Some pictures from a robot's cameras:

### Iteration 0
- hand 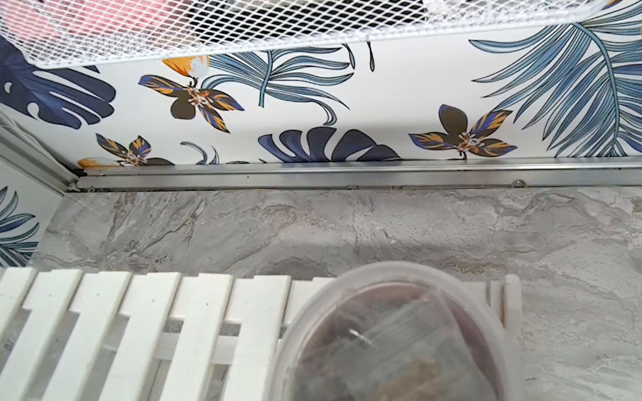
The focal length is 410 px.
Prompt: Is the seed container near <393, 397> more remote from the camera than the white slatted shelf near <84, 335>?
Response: no

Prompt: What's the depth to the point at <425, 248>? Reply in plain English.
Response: About 49.4 cm.

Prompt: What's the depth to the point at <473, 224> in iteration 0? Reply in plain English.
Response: It's about 48.6 cm away.

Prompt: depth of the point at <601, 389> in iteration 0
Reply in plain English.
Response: It's roughly 35.7 cm from the lens.


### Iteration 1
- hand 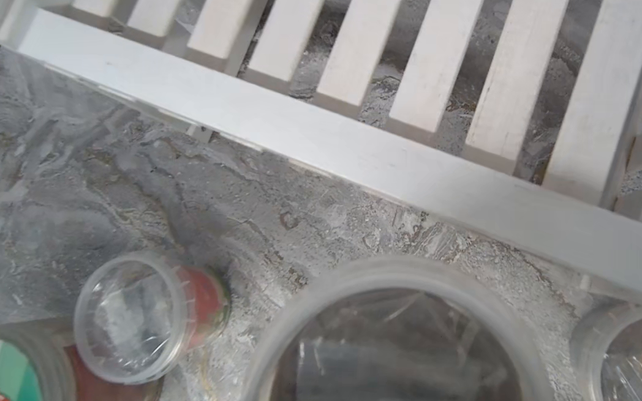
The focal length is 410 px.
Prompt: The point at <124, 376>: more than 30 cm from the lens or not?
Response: no

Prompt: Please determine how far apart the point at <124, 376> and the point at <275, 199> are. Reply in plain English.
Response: Best guess: 13.1 cm.

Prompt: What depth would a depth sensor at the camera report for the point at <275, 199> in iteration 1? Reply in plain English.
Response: The camera is 31.0 cm from the point at <275, 199> in iteration 1.

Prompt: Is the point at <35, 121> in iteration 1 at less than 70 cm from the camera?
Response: yes

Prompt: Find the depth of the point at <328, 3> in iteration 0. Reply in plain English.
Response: Maybe 23.7 cm.

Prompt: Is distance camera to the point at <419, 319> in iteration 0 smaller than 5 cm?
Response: no

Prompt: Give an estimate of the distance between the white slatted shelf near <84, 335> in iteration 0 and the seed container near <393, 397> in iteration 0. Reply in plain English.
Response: It comes to 19.1 cm.

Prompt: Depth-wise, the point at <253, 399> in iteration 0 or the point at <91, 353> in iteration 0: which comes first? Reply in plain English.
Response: The point at <253, 399> in iteration 0 is nearer.

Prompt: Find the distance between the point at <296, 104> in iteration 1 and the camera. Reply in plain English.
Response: The point at <296, 104> in iteration 1 sits about 15.8 cm away.

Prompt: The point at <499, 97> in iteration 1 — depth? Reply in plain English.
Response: It's 14.4 cm away.

